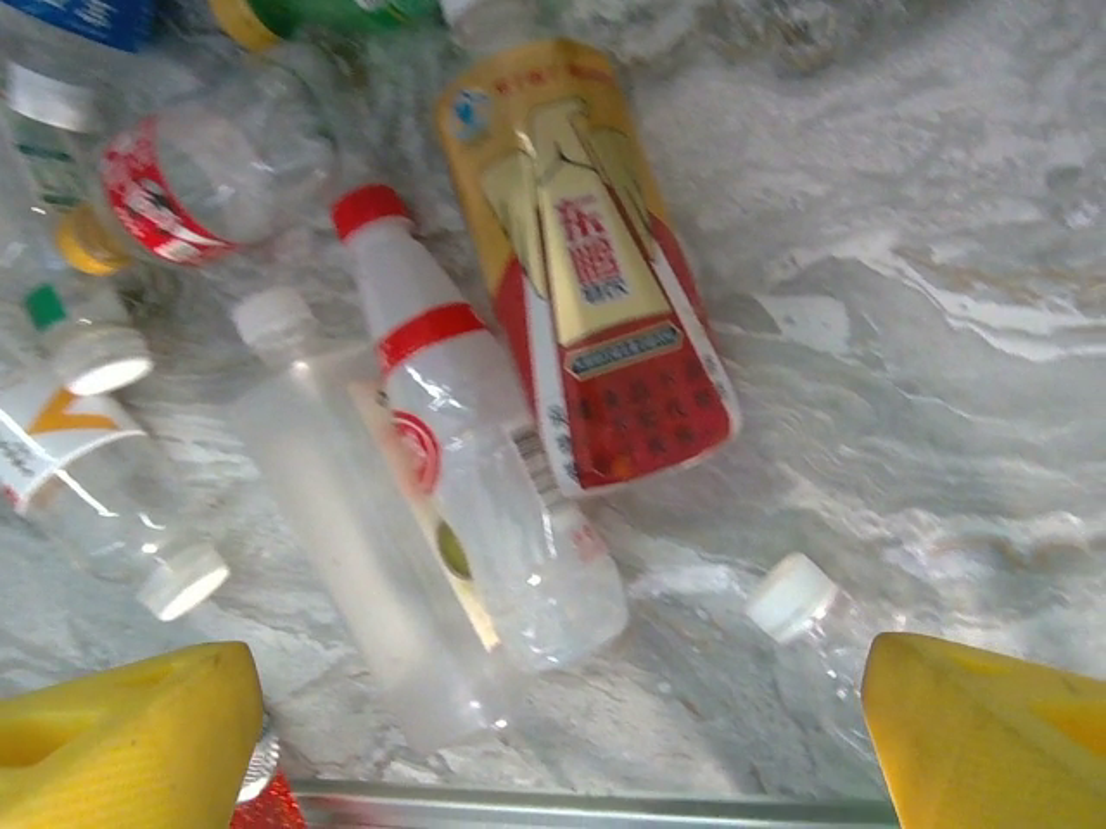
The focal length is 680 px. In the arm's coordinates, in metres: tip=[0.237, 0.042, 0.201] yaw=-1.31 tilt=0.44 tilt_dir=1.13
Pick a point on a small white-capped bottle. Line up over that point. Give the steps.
Small white-capped bottle: pixel (813, 612)
Spot straight below the gripper: (699, 464)
Gap right in the image ≈ 0.036 m
Gap up in the image ≈ -0.061 m
Image right, in the arm's axes = (cos(yaw), sin(yaw)) = (cos(-1.31), sin(-1.31)) = (0.258, -0.966)
Image up, in the arm's axes = (-sin(yaw), cos(yaw)) = (0.966, 0.258)
Move = gap right × image right + gap up × image up = 0.036 × (0.258, -0.966) + (-0.061) × (0.966, 0.258) = (-0.050, -0.051) m
Goal = tip + move = (0.237, 0.042) + (-0.050, -0.051) = (0.187, -0.009) m
Distance to move = √((-0.050)² + (-0.051)²) = 0.071 m
Lined up before the move (within 0.02 m)? 0.071 ≥ 0.02, so no
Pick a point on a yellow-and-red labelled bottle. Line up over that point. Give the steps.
Yellow-and-red labelled bottle: pixel (588, 278)
Spot straight below the gripper: (699, 464)
Gap right in the image ≈ -0.033 m
Gap up in the image ≈ 0.058 m
Image right, in the arm's axes = (cos(yaw), sin(yaw)) = (cos(-1.31), sin(-1.31)) = (0.258, -0.966)
Image up, in the arm's axes = (-sin(yaw), cos(yaw)) = (0.966, 0.258)
Move = gap right × image right + gap up × image up = -0.033 × (0.258, -0.966) + 0.058 × (0.966, 0.258) = (0.048, 0.047) m
Goal = tip + move = (0.237, 0.042) + (0.048, 0.047) = (0.285, 0.089) m
Distance to move = √(0.048² + 0.047²) = 0.067 m
Lined up before the move (within 0.02 m)? 0.067 ≥ 0.02, so no
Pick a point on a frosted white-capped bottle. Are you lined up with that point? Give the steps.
Frosted white-capped bottle: pixel (348, 553)
Spot straight below the gripper: (699, 464)
Gap right in the image ≈ -0.146 m
Gap up in the image ≈ -0.050 m
Image right, in the arm's axes = (cos(yaw), sin(yaw)) = (cos(-1.31), sin(-1.31)) = (0.258, -0.966)
Image up, in the arm's axes = (-sin(yaw), cos(yaw)) = (0.966, 0.258)
Move = gap right × image right + gap up × image up = -0.146 × (0.258, -0.966) + (-0.050) × (0.966, 0.258) = (-0.086, 0.128) m
Goal = tip + move = (0.237, 0.042) + (-0.086, 0.128) = (0.151, 0.170) m
Distance to move = √((-0.086)² + 0.128²) = 0.154 m
Lined up (within 0.02 m)? 0.154 ≥ 0.02, so no
